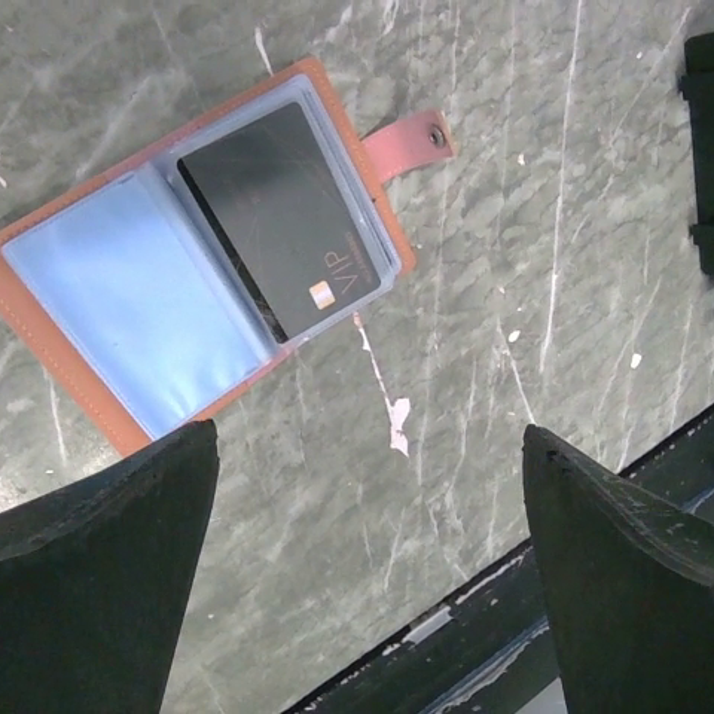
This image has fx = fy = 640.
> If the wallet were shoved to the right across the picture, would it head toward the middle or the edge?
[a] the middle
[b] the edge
[a]
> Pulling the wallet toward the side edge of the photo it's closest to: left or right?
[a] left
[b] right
[a]
